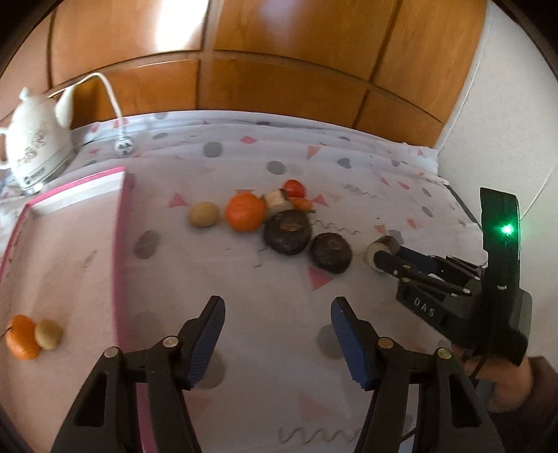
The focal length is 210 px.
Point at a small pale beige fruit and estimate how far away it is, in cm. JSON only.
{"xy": [204, 214], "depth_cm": 20.0}
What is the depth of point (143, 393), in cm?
10.0
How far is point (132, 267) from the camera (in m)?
0.159
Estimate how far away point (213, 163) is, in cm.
28.6
